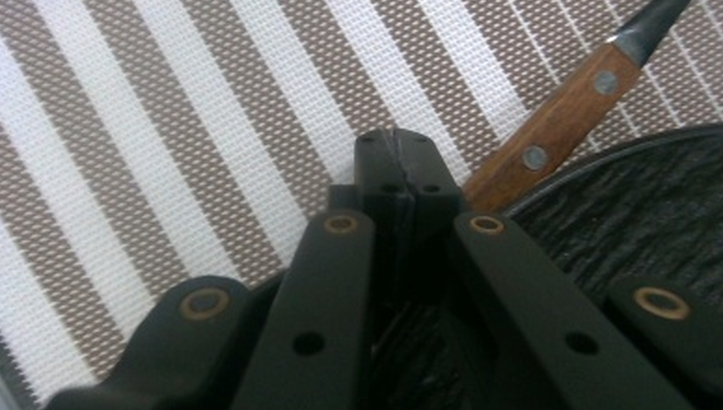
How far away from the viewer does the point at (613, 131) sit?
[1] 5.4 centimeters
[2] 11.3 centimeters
2
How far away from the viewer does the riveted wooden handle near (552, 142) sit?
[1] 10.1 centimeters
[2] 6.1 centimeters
1
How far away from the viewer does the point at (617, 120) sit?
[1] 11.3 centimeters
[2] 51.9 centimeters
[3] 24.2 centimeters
1
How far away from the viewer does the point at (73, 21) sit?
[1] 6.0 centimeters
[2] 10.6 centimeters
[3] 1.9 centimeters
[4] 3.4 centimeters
2
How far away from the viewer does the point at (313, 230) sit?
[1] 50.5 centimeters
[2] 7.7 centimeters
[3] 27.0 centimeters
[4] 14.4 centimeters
2
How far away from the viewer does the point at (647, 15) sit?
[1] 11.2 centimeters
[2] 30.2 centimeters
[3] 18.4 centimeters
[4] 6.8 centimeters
1
